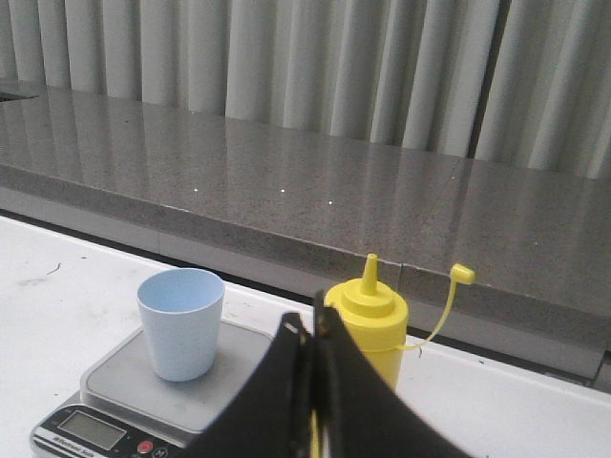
1. Between the cup near (179,300) and the image centre, which has the smaller pixel x-coordinate, the centre or the object?
The object
2. If this photo were printed as a transparency, would the cup near (179,300) appear on the left or right when viewed face-up?
Left
3. To tow the scale near (128,412) closer to the centre of the photo, which side of it should the rope be tied to, right or left?
Right
